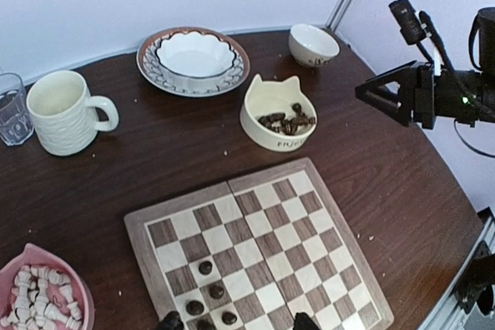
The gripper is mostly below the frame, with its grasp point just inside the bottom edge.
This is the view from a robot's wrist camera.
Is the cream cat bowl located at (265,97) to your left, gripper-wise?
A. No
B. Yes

A

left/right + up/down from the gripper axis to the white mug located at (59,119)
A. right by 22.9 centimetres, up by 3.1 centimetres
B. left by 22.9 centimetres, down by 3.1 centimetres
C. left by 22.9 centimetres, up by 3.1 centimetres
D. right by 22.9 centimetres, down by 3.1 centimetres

C

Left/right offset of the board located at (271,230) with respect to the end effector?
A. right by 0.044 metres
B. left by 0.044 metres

A

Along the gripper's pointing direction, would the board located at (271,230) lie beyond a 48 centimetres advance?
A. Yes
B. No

B

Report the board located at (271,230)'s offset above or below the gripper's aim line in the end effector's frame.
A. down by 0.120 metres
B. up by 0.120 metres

A

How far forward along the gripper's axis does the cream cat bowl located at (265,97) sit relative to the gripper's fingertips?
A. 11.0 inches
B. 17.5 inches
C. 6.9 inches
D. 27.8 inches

B

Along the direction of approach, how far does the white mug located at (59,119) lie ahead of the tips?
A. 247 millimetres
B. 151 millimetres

A

